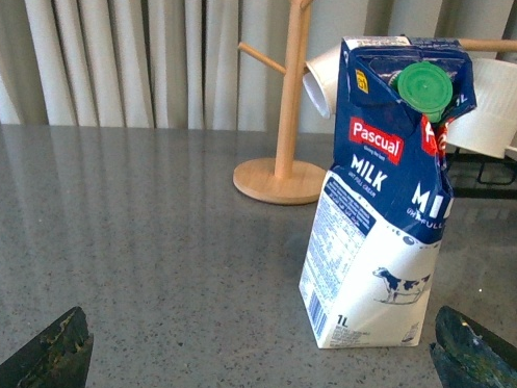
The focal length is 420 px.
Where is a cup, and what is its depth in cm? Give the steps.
Pixel: (505, 84)
Edge pixels: (485, 154), (508, 63)
Apparent size = sqrt((508 - 485)^2 + (154 - 63)^2) = 94 px
Actual size: about 9.9 cm
Distance from the camera = focal length * actual size / apparent size = 420 * 9.9 / 94 = 44.2 cm
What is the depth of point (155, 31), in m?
0.659
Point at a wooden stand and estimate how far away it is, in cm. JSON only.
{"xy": [281, 180], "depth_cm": 52.9}
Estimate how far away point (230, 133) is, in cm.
74.0
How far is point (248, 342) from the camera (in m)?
0.298
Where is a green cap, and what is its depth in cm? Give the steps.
Pixel: (423, 86)
Edge pixels: (403, 69), (447, 104)
Apparent size = sqrt((447 - 403)^2 + (104 - 69)^2) = 56 px
Actual size: about 3.0 cm
Distance from the camera = focal length * actual size / apparent size = 420 * 3.0 / 56 = 22.5 cm
